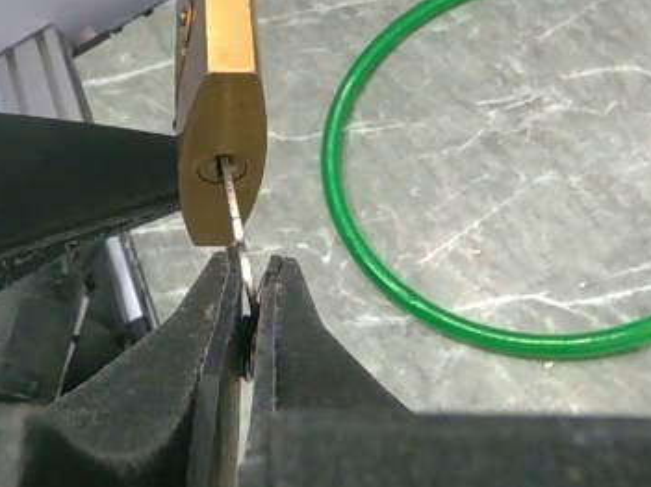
In camera coordinates, the point at (110, 297) has a depth of 54 centimetres.
Between the point at (247, 117) and the point at (429, 295), the one lying at greater depth is the point at (429, 295).
Of the point at (510, 397) and the point at (141, 295), the more distant from the viewpoint is the point at (141, 295).
A string stretched from the point at (321, 262) to the point at (429, 295) would measure 7 centimetres.
A straight line from the point at (141, 295) to the point at (446, 345) would be 20 centimetres long.
Between the point at (247, 117) and the point at (510, 397), the distance is 35 centimetres.
The distance between the lens and the point at (446, 345) is 48 centimetres.
In this image, the depth of the point at (321, 262) is roughly 52 centimetres.
